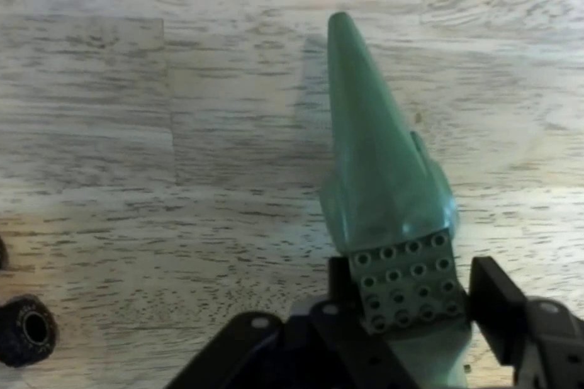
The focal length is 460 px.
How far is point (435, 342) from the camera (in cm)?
14.4
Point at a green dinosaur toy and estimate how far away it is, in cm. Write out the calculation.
Position in the image: (388, 203)
Edge pixels: (327, 225), (448, 183)
Size in pixels = sqrt((448 - 327)^2 + (225 - 183)^2) = 128 px
Physical size ≈ 4.0 cm
Distance = focal length * physical size / size in pixels = 460 * 4.0 / 128 = 14.4 cm
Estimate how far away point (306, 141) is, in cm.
19.0
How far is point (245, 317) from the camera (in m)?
0.118
